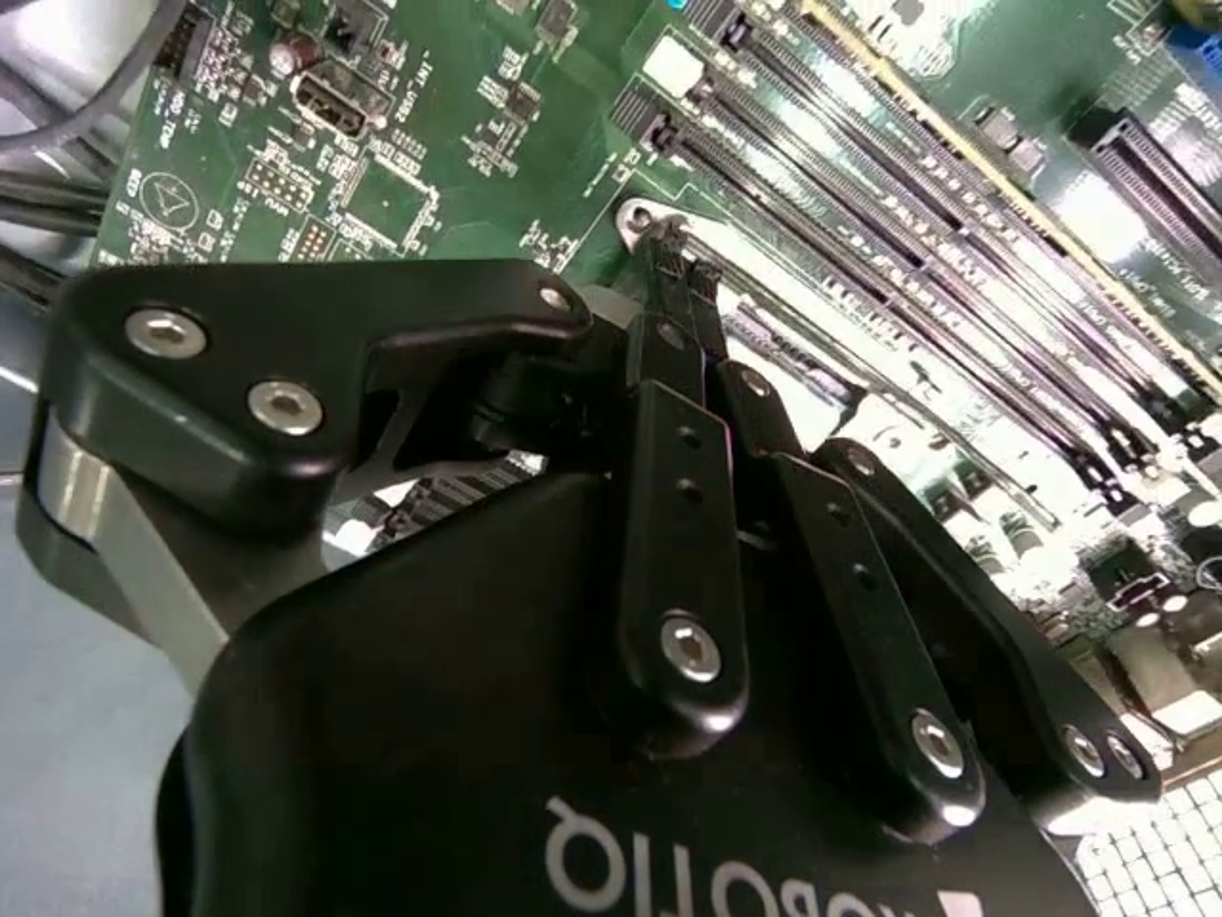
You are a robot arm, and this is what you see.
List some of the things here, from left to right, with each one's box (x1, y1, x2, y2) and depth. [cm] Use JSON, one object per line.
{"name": "gray cable", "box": [0, 195, 101, 237], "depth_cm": 17.4}
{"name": "gray cable", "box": [0, 168, 109, 210], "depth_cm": 17.2}
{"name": "green motherboard", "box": [95, 0, 1222, 588], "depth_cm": 15.6}
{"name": "black RAM slot", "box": [615, 86, 1081, 460], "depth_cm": 13.3}
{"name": "black RAM slot", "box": [706, 84, 1127, 439], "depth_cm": 17.5}
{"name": "black RAM slot", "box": [743, 17, 1201, 390], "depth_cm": 14.8}
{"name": "black RAM slot", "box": [1075, 111, 1222, 283], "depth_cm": 13.8}

